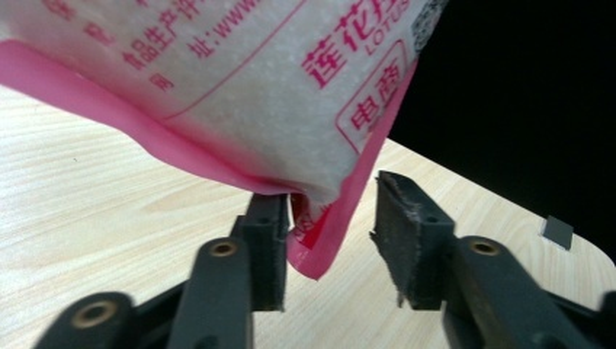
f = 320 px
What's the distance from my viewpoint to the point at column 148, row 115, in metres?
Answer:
It's 0.071 m away.
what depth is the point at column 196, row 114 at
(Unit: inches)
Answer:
Estimated at 2.9 in.
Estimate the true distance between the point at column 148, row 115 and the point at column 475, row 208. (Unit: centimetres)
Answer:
27.1 cm
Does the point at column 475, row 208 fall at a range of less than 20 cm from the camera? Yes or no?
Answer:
no
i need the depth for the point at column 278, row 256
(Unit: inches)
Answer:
It's about 3.1 in away.
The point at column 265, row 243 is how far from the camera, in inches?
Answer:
The point at column 265, row 243 sits about 3.0 in away.
